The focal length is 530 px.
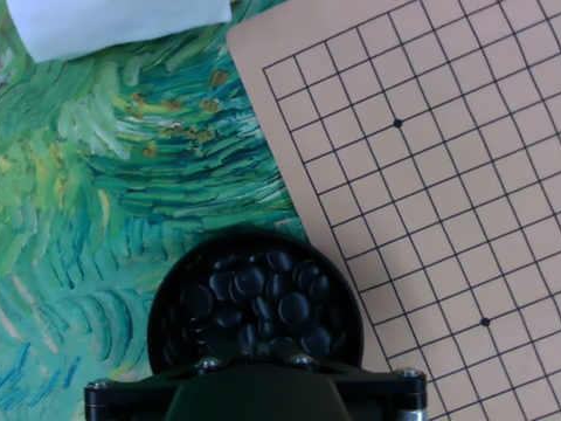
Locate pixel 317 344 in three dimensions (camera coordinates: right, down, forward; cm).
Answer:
(2.3, 8.3, 32.6)

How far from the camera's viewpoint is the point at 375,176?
0.360m

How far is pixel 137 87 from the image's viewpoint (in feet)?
1.214

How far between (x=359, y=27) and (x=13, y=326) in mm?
320

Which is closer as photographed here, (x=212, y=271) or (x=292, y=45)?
(x=212, y=271)

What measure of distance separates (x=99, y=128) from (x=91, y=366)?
6.62 inches

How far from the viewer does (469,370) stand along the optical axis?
0.354 metres

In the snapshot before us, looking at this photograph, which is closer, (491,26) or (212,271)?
(212,271)

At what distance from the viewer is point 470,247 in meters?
0.356

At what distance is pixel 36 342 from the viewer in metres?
0.369

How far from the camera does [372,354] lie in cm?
35.7

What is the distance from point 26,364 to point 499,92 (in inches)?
14.77

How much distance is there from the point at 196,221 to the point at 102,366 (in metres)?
0.122

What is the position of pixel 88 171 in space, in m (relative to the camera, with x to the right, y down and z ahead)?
(-0.136, -0.028, 0.369)

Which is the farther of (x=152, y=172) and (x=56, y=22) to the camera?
(x=152, y=172)

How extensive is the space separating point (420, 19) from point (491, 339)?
21.8 cm

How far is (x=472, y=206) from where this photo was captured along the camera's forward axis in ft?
1.169

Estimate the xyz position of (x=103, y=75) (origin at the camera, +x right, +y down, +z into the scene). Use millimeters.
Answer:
(-125, -95, 371)

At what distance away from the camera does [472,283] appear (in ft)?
1.165

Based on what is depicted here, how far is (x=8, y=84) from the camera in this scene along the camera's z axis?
0.374 m

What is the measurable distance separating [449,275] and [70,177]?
0.269 meters
